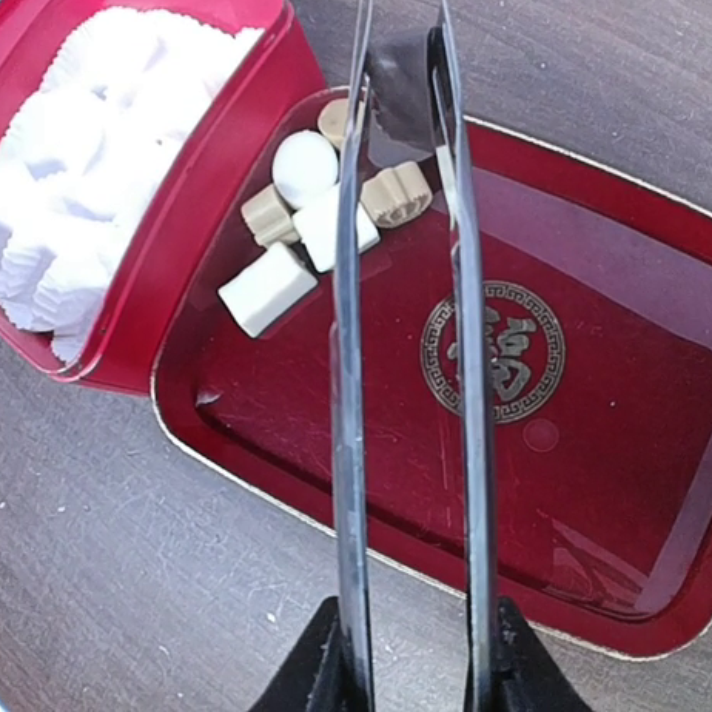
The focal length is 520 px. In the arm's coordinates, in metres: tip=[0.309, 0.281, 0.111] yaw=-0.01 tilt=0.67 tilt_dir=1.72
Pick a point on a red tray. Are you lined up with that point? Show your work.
Red tray: at (654, 350)
Where the gripper would land if lowered vertically: (450, 545)
Offset right in the image: about 0.082 m
Offset up in the image: about 0.071 m
Image right, in the arm's axes = (cos(yaw), sin(yaw)) = (cos(-0.01), sin(-0.01)) = (1.000, -0.010)
Image up, in the arm's axes = (-sin(yaw), cos(yaw)) = (0.010, 1.000)
Move = offset right * image right + offset up * image up = 0.082 * (1.000, -0.010) + 0.071 * (0.010, 1.000) = (0.083, 0.070) m
New position = tip + move = (0.309, 0.281) + (0.083, 0.070) = (0.392, 0.351) m
Length of the move = sqrt(0.083^2 + 0.070^2) = 0.109 m
Lined up (within 0.02 m)? 0.109 >= 0.02, so no
